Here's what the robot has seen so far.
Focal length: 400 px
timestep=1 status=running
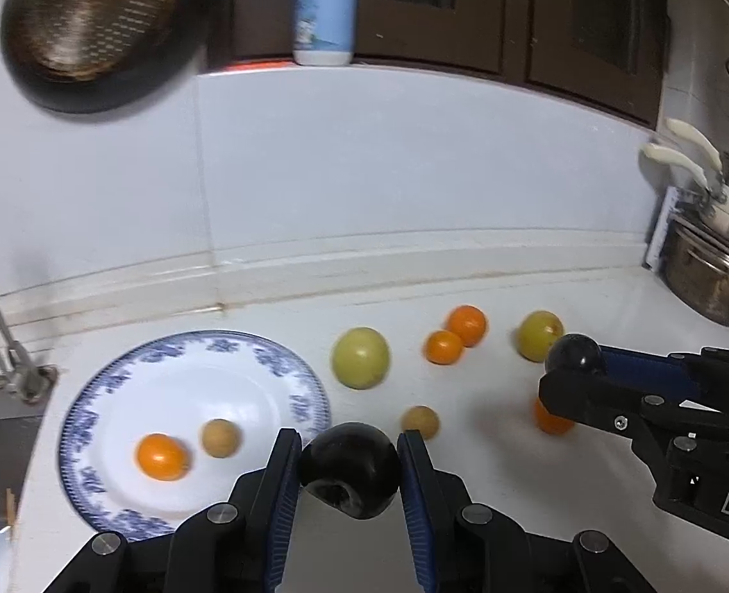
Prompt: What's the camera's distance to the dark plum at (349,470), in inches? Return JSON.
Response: {"result_in": 4.0}

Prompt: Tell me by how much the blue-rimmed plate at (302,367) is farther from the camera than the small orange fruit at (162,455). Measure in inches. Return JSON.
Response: {"result_in": 4.0}

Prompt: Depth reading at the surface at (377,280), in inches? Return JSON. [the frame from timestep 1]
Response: {"result_in": 18.0}

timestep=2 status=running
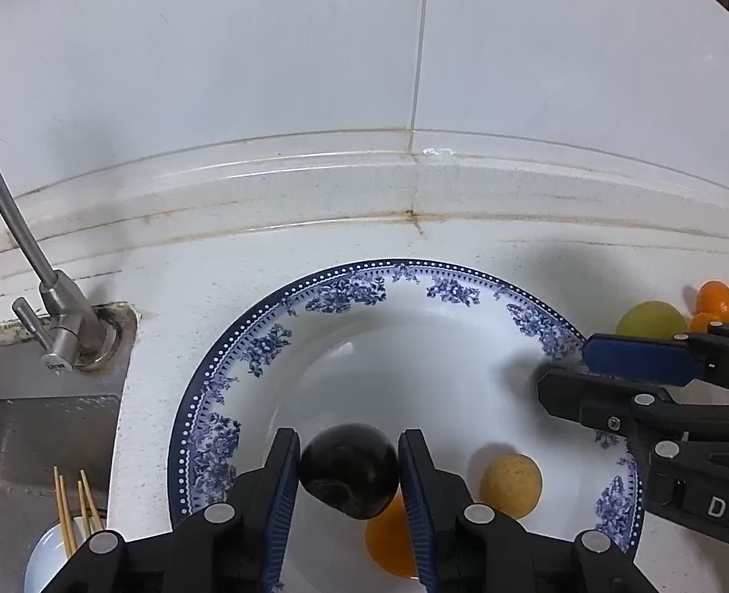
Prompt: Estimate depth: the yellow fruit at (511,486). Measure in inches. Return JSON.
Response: {"result_in": 5.1}

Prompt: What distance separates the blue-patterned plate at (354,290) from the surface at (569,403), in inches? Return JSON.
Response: {"result_in": 4.8}

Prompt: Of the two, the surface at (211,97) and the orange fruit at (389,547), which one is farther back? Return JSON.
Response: {"result": "surface at (211,97)"}

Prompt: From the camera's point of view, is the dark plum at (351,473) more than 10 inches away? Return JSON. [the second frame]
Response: {"result": false}

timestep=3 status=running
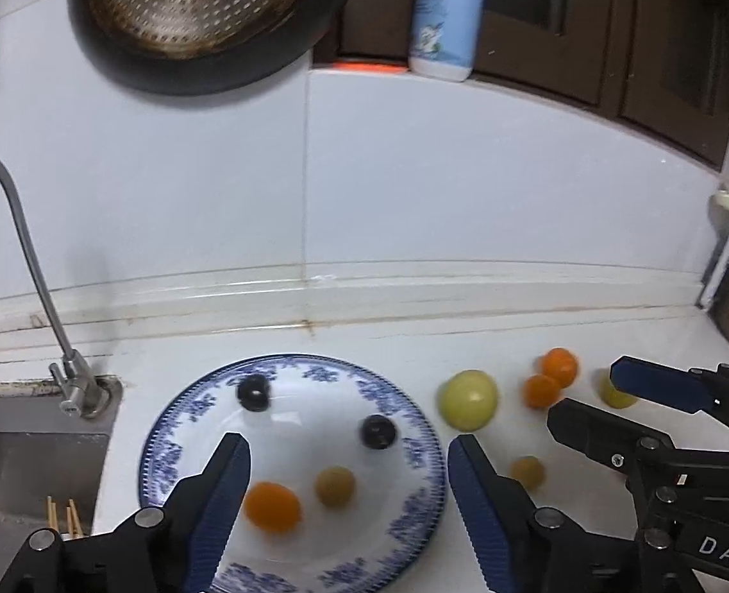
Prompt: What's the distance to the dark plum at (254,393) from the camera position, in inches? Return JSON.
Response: {"result_in": 11.4}

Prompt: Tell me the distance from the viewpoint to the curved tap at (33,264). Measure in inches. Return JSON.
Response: {"result_in": 8.4}

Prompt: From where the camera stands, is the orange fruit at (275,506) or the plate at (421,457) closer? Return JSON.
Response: {"result": "orange fruit"}

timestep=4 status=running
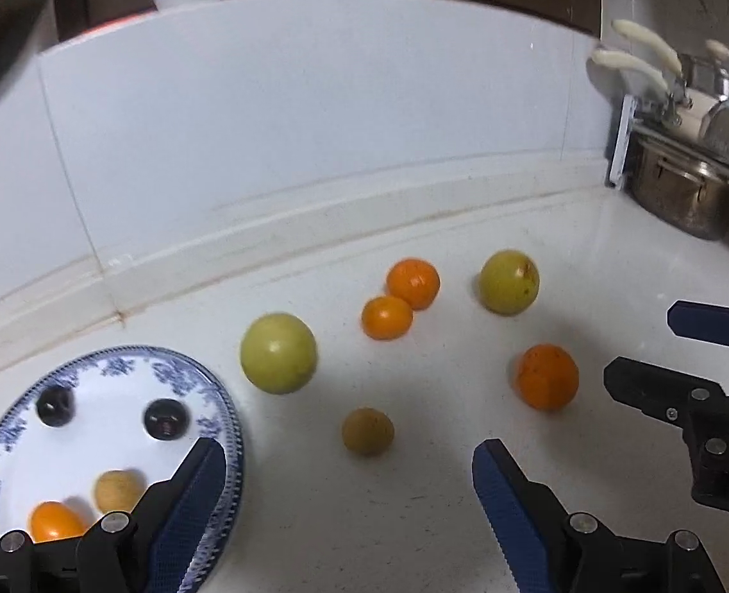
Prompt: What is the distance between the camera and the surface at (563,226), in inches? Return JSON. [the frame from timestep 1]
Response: {"result_in": 20.6}

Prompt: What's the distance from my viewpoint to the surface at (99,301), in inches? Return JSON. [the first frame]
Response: {"result_in": 14.1}

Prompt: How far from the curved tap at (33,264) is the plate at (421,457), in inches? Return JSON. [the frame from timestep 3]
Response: {"result_in": 12.7}

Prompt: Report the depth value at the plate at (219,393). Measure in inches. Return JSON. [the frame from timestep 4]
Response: {"result_in": 8.8}

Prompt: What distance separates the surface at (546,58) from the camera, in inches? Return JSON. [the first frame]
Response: {"result_in": 17.5}

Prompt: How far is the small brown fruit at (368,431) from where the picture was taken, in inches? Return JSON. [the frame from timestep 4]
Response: {"result_in": 7.7}

